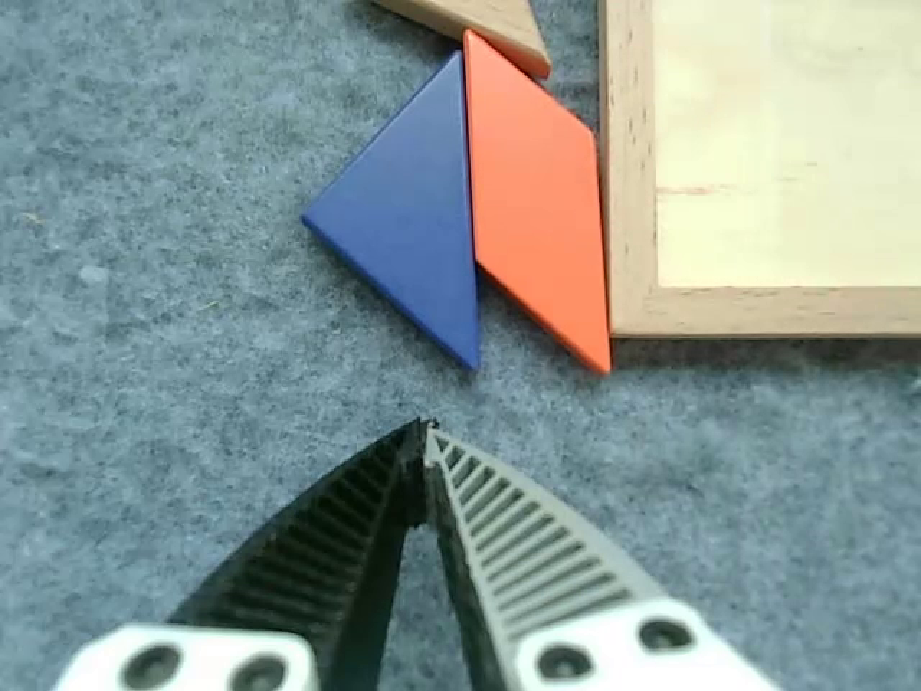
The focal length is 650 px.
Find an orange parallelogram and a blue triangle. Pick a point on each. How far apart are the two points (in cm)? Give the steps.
Orange parallelogram: pixel (538, 244), depth ≈ 12.7 cm
Blue triangle: pixel (395, 215), depth ≈ 12.7 cm
Gap in the image plane ≈ 2.9 cm
Depth gap = 12.7 - 12.7 = 0.0 cm
Straight-line distance = sqrt(gap in the image plane^2 + depth gap^2) = sqrt(2.9^2 + 0.0^2) = 2.9 cm
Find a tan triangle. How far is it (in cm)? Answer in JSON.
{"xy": [507, 22], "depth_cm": 13.2}
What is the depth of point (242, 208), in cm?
13.8
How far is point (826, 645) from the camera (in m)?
0.127
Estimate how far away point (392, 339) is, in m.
0.135
